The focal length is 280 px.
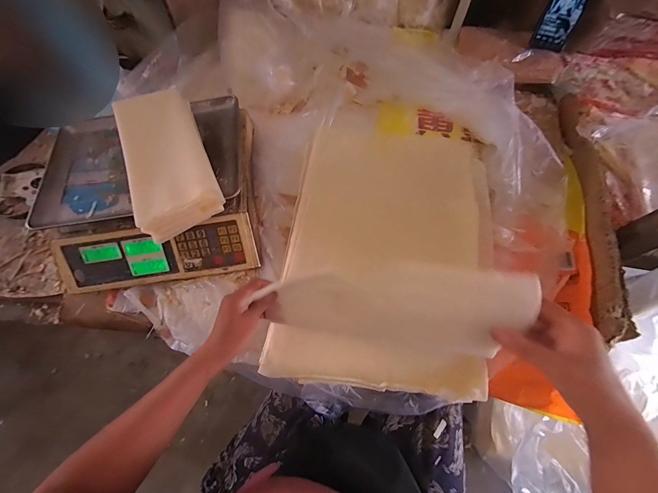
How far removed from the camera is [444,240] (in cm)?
61.7

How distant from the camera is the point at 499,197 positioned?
50.7 centimetres

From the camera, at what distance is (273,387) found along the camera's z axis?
46.9 cm

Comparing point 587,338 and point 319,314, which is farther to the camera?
point 319,314

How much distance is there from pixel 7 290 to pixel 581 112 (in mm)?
1213

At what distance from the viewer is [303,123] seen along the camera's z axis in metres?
0.61

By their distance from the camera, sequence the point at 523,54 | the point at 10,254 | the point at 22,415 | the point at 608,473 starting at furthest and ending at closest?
the point at 22,415
the point at 523,54
the point at 10,254
the point at 608,473

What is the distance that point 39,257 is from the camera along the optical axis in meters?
0.56

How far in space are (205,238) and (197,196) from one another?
0.346 ft

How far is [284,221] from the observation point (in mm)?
525

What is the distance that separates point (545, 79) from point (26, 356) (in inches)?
66.75

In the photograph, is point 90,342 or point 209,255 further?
point 90,342

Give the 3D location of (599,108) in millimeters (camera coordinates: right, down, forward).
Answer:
(556, -284, 572)

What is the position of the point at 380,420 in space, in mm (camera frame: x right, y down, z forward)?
(93, 314, 502)

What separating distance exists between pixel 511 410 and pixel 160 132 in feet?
2.88

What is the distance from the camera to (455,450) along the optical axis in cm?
43.1

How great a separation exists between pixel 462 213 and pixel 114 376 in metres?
1.15

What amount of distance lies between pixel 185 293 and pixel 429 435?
1.512 ft

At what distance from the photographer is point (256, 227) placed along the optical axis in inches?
19.55

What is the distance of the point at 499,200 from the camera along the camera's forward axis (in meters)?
0.51

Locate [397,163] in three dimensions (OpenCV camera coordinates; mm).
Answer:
(152, -184, 616)

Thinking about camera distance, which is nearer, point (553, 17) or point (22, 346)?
point (553, 17)

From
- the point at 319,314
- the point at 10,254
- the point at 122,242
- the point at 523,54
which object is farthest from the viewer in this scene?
the point at 523,54
